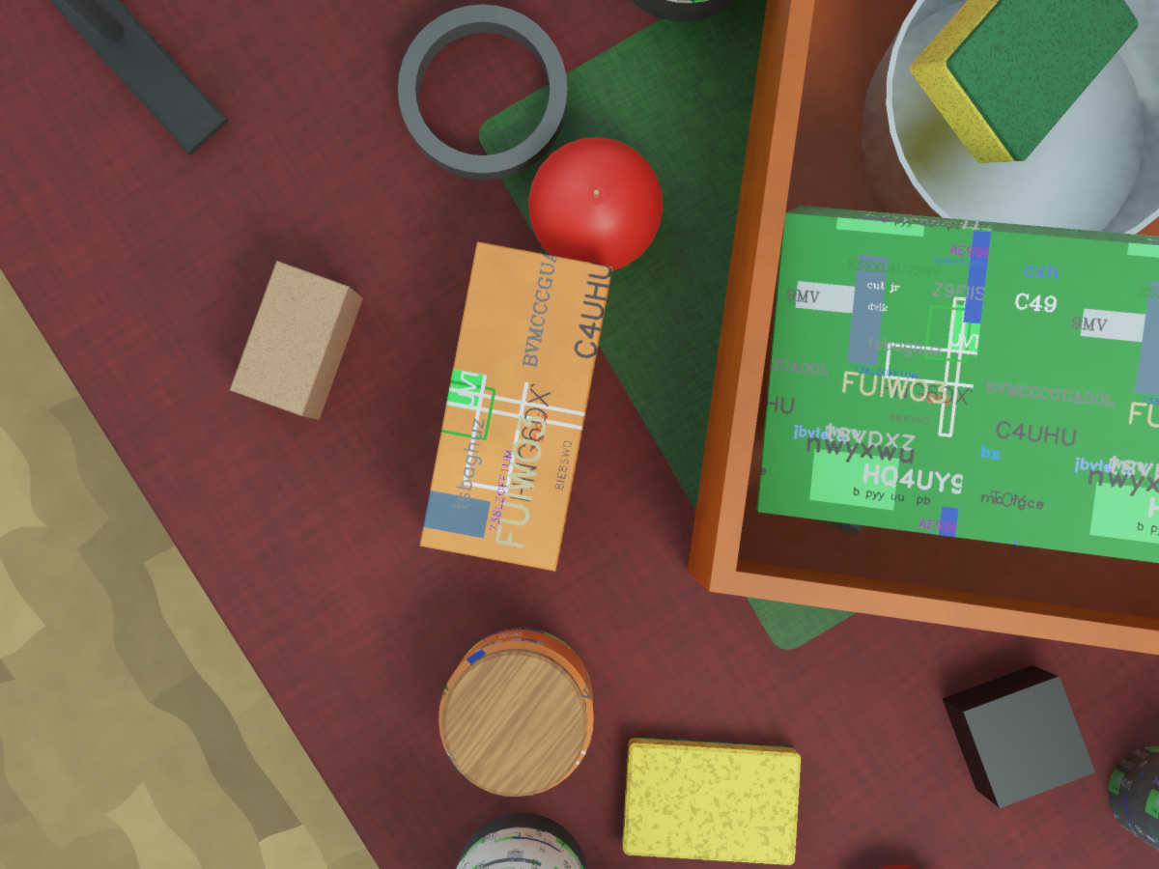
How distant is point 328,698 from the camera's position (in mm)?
991

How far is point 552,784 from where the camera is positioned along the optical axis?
886mm

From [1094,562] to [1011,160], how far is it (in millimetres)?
252

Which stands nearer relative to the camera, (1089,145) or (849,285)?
(849,285)

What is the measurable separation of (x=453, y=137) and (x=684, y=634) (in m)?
0.317

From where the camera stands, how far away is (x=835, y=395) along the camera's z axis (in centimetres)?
84.4

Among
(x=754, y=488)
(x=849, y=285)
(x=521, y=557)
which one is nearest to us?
(x=849, y=285)

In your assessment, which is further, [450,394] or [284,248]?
[284,248]

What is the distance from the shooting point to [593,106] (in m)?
0.998

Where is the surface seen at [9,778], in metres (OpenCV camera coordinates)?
(-0.543, 0.328, 1.643)

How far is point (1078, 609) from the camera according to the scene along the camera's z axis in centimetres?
95.5

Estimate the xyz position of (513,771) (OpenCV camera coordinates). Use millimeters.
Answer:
(-34, 173, 885)

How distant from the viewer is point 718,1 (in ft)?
3.182

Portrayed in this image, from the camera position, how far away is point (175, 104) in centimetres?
98.8

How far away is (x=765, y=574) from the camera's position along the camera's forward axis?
830mm

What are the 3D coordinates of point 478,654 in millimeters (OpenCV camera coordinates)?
(-53, 115, 905)

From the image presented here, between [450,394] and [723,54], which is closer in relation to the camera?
[450,394]

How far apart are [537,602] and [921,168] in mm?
333

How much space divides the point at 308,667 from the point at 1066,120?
53.8 cm

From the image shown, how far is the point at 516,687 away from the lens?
886 millimetres

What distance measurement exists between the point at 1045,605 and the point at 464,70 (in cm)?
44.7

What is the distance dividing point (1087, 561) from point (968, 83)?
0.299 m

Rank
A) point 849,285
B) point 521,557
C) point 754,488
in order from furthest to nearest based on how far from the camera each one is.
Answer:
1. point 754,488
2. point 521,557
3. point 849,285
